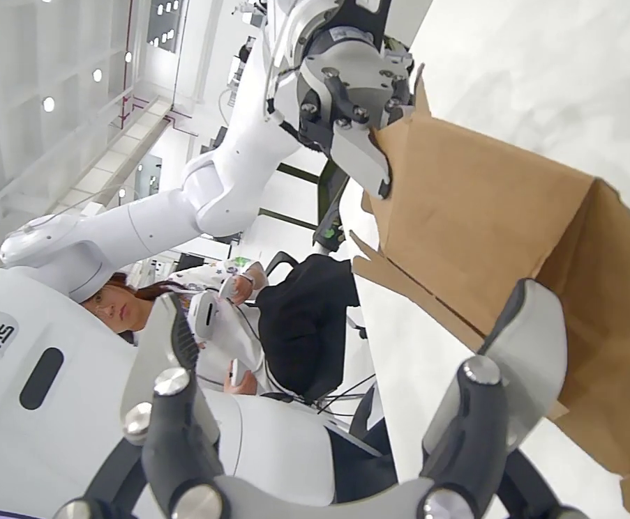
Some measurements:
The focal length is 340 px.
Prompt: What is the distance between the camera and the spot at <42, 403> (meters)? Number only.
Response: 0.331

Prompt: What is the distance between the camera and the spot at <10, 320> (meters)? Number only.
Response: 0.345

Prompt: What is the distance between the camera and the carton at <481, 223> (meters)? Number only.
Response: 0.127

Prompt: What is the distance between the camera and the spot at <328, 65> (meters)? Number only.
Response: 0.218

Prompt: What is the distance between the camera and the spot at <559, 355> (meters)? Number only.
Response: 0.070

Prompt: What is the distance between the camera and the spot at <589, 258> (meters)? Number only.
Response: 0.103

